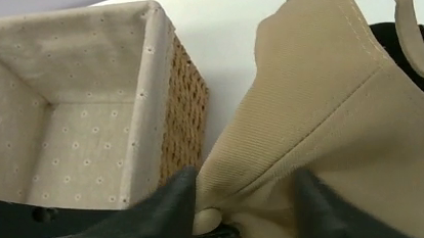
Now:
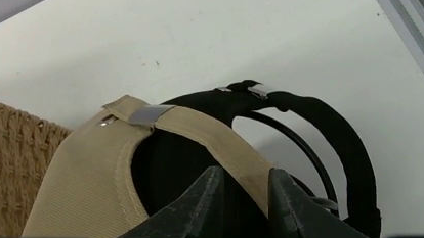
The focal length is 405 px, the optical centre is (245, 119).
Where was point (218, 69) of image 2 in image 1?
hidden
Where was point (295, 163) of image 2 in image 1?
hidden
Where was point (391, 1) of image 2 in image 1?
out of view
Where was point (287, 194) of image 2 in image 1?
on the gripper
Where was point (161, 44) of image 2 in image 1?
hidden
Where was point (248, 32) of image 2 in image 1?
hidden
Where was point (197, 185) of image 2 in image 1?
on the gripper
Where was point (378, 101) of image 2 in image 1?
out of view
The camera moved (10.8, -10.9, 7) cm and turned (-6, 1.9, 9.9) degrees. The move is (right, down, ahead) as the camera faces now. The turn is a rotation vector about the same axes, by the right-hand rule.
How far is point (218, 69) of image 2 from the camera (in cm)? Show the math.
In image 1: hidden, so can't triangulate
Depth ≈ 46.2 cm
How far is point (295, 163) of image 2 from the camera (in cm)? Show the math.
In image 1: hidden, so can't triangulate
Depth ≈ 41.2 cm
